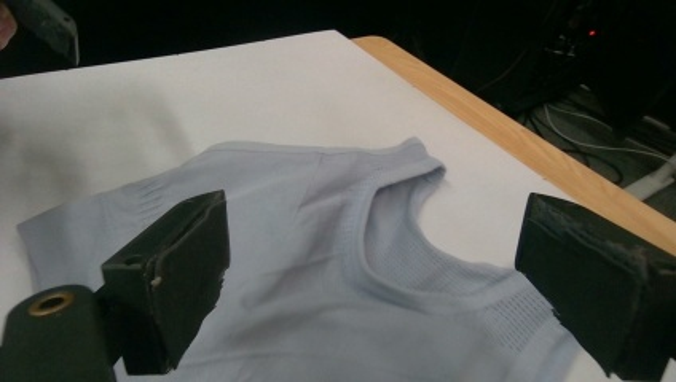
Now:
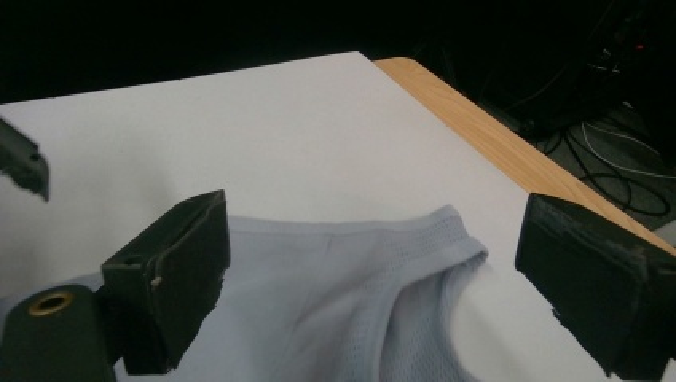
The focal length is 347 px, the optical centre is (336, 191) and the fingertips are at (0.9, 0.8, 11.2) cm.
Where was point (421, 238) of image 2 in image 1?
[393, 158]
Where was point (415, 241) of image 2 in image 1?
[388, 160]
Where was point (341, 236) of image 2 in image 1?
[330, 155]
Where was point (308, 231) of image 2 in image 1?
[304, 150]
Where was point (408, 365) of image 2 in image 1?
[387, 246]
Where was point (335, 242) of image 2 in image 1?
[325, 158]
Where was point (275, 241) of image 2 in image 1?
[279, 156]
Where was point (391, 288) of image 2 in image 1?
[370, 189]
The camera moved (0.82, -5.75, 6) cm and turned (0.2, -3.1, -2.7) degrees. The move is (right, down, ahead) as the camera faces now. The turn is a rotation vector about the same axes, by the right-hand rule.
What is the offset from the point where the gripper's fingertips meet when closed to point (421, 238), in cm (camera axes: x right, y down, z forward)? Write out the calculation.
In image 1: (393, 158)
Lens distortion: small
Without the rotation = (393, 158) rotated by (-0.2, 3.1, 2.7) degrees = (414, 162)
Shift in y = 162 - 238 = -76 px
Pixels from centre = 162 - 191 = -29 px
Depth = (focal length · move down - pixels from centre · move ahead) / shift = (347 · (-5.75) - (-29) · 6) / (-76) = (-1995.25 - (-174)) / (-76) = -1821.25 / (-76) = 24.0 cm
Right of the camera = (x - centre x) · depth / focal length = (421 - 336) · 24.0 / 347 = 5.9 cm
Down from the camera = (y - centre y) · depth / focal length = (238 - 191) · 24.0 / 347 = 3.3 cm
From the fingertips = (right, down, depth) - fingertips = (5.9, 3.3, 24.0) - (0.9, 0.8, 11.2) = (5.0, 2.5, 12.8) cm
Between the fingers? no
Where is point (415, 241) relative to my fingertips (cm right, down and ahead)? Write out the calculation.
In image 1: (388, 160)
Lens distortion: small
Without the rotation = (388, 160) rotated by (-0.2, 3.1, 2.7) degrees = (409, 164)
Shift in y = 164 - 241 = -77 px
Pixels from centre = 164 - 191 = -27 px
Depth = (focal length · move down - pixels from centre · move ahead) / shift = (347 · (-5.75) - (-27) · 6) / (-77) = (-1995.25 - (-162)) / (-77) = -1833.25 / (-77) = 23.8 cm
Right of the camera = (x - centre x) · depth / focal length = (415 - 336) · 23.8 / 347 = 5.4 cm
Down from the camera = (y - centre y) · depth / focal length = (241 - 191) · 23.8 / 347 = 3.4 cm
From the fingertips = (right, down, depth) - fingertips = (5.4, 3.4, 23.8) - (0.9, 0.8, 11.2) = (4.5, 2.6, 12.6) cm
Between the fingers? no
